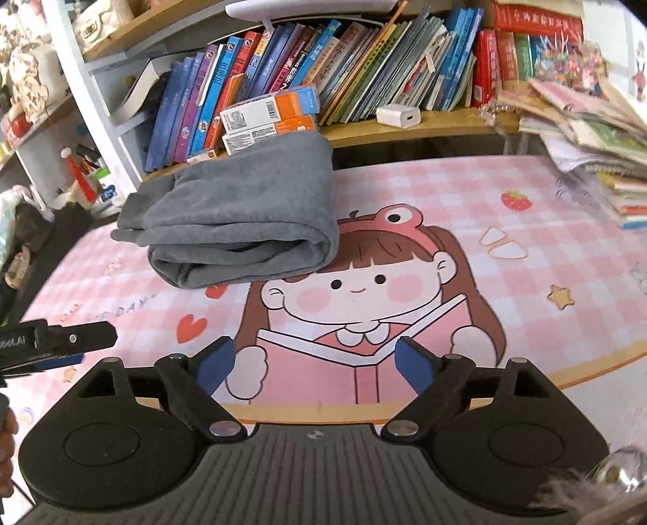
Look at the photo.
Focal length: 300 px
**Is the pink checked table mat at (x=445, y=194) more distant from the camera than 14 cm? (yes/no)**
yes

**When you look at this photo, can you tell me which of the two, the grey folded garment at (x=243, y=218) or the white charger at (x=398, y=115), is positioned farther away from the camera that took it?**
the white charger

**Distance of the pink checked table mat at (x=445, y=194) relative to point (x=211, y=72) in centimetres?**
40.0 cm

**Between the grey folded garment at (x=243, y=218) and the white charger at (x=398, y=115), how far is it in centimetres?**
27.4 cm

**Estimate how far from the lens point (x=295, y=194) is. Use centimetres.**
24.3 cm

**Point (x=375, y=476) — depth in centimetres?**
4.3 cm

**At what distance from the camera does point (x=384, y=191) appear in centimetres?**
34.0 cm

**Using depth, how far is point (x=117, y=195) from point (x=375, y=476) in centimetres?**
68.9 cm

